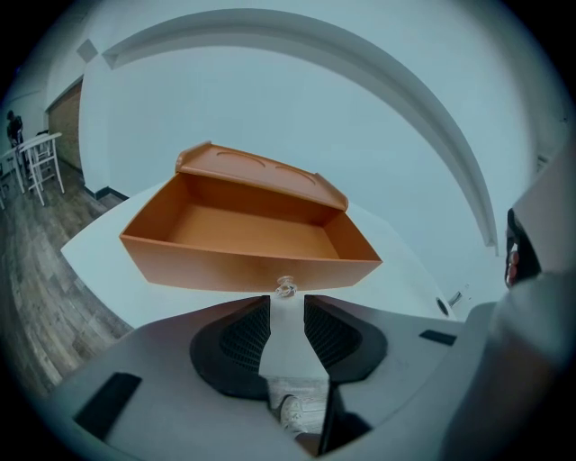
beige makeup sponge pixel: no beige makeup sponge visible
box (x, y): column 262, row 171
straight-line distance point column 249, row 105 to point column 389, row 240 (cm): 92.1
